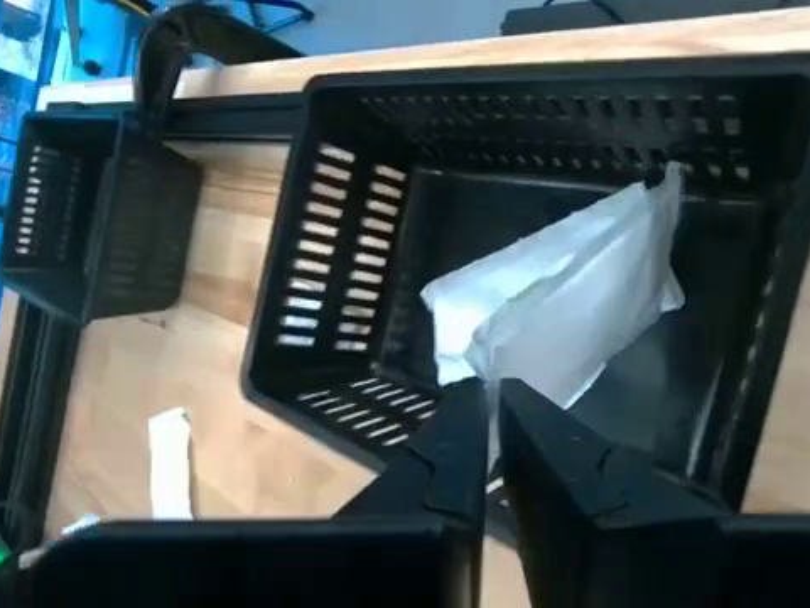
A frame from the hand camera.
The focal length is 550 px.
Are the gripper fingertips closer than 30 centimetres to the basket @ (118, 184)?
yep
